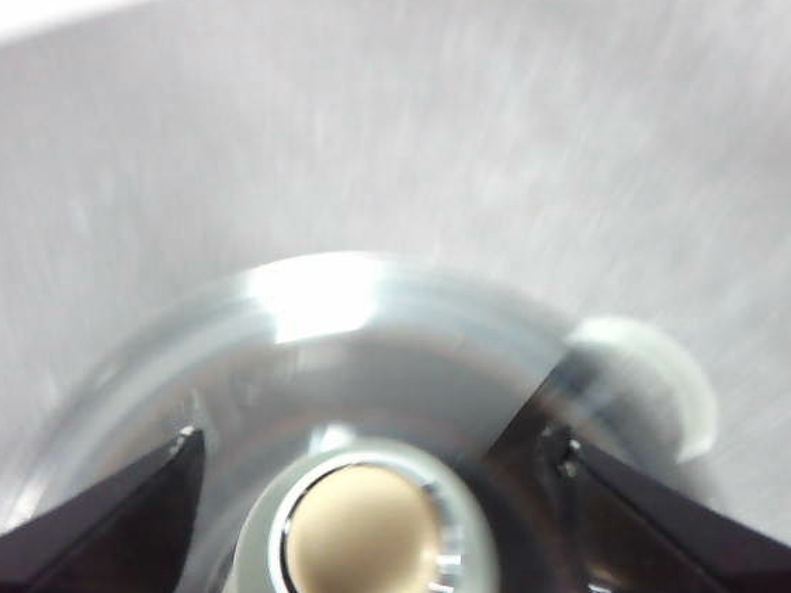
Gripper needs to face the knob at column 364, row 544. What's the shift across and up/down? Round it. Say it as you would aloud. Answer: Left: zero centimetres, down: four centimetres
How far ahead of the fingertips, along the approach axis, is the knob at column 364, row 544? Round it. Say it as you would aloud. Answer: Two centimetres
